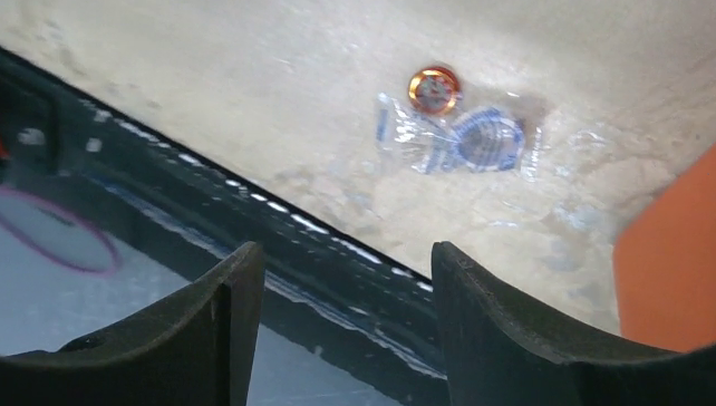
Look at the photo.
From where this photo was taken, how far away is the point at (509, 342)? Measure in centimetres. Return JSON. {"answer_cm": 7.6}
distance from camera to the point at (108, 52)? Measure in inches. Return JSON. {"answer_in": 12.5}
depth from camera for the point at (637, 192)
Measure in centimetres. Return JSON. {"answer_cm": 24.5}
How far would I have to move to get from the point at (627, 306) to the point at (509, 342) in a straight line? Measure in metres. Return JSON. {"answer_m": 0.165}
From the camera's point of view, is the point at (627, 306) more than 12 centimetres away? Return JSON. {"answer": true}
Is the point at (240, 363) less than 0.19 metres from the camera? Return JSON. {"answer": true}
